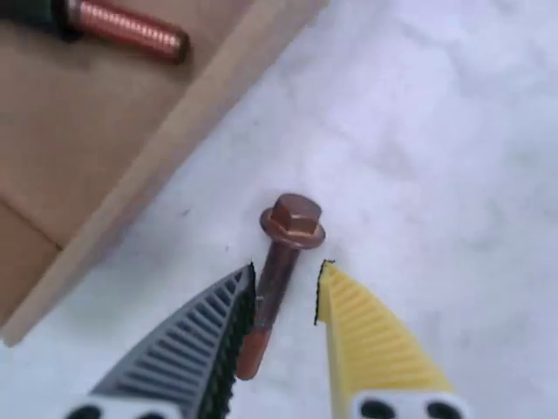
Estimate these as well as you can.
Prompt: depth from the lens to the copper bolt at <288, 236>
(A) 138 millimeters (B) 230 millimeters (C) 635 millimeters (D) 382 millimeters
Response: (A) 138 millimeters

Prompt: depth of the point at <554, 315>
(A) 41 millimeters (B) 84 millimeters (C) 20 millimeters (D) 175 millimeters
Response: (D) 175 millimeters

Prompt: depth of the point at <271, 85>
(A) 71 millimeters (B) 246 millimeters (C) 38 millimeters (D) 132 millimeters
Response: (D) 132 millimeters

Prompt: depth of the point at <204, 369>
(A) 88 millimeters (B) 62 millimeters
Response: (A) 88 millimeters

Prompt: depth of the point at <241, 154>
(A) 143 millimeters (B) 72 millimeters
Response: (A) 143 millimeters

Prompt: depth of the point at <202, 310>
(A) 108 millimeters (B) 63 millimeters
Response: (A) 108 millimeters

